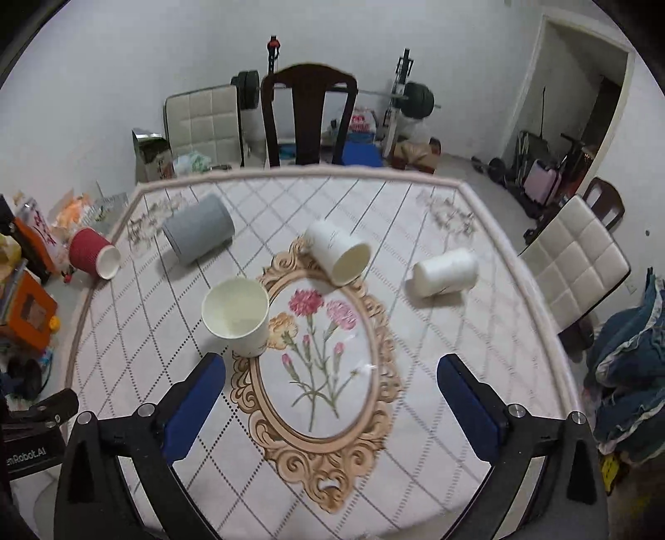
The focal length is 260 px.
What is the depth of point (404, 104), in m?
1.58
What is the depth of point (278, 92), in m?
1.64
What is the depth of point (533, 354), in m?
0.33
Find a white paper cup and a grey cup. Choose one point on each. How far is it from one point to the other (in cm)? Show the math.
White paper cup: pixel (343, 254), depth ≈ 33.2 cm
Grey cup: pixel (204, 225), depth ≈ 34.5 cm
Offset in the image plane ≈ 21.1 cm
Depth offset = 34.5 - 33.2 = 1.3 cm
Distance = √(offset in the image plane² + depth offset²) = √(21.1² + 1.3²) = 21.1 cm
